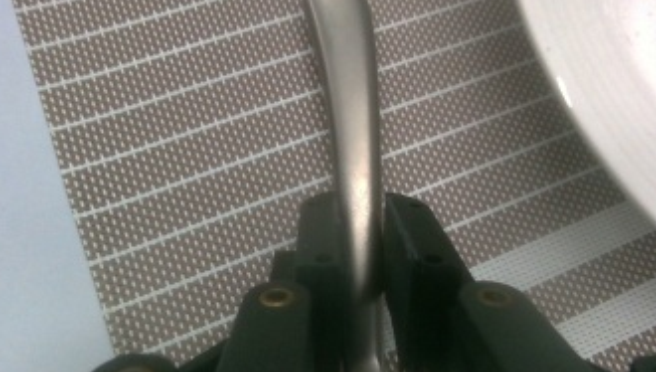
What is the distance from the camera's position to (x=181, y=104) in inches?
4.76

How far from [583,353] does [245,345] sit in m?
0.099

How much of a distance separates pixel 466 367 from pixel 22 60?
134 mm

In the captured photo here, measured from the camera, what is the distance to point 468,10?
138mm

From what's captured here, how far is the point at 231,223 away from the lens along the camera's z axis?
11.4 centimetres

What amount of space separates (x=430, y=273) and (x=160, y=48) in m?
0.099

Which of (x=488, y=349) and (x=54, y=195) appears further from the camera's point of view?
(x=54, y=195)

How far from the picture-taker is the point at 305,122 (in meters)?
0.123

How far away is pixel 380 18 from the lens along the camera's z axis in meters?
0.135

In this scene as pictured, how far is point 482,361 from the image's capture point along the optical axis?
0.200 ft

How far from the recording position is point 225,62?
4.94 inches

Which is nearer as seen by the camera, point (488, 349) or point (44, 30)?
point (488, 349)

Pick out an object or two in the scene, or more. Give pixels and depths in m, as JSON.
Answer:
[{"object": "coarse woven striped placemat", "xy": [197, 144], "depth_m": 0.119}]

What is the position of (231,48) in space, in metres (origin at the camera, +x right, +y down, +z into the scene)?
(-0.028, -0.040, 0.127)

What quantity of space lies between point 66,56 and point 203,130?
44mm

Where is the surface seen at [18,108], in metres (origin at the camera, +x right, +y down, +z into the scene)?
(-0.084, -0.021, 0.115)

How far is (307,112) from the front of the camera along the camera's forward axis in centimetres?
12.4
